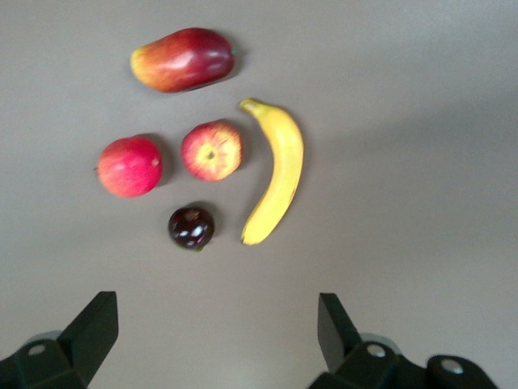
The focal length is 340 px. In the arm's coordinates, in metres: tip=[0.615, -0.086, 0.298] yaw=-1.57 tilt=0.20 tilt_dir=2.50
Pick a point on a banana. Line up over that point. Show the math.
Banana: pixel (276, 173)
Where the gripper would land: (258, 171)
Error right in the image ≈ 0.024 m
Error up in the image ≈ 0.006 m
Image right, in the arm's axes = (cos(yaw), sin(yaw)) = (cos(-1.57), sin(-1.57)) = (0.001, -1.000)
Image up, in the arm's axes = (-sin(yaw), cos(yaw)) = (1.000, 0.001)
Move = error right × image right + error up × image up = 0.024 × (0.001, -1.000) + 0.006 × (1.000, 0.001) = (0.006, -0.024) m
Goal = tip + move = (0.615, -0.086) + (0.006, -0.024) = (0.621, -0.110) m
Distance to move = √(0.006² + (-0.024)²) = 0.025 m
Lined up before moving (within 0.02 m)? 0.025 ≥ 0.02, so no
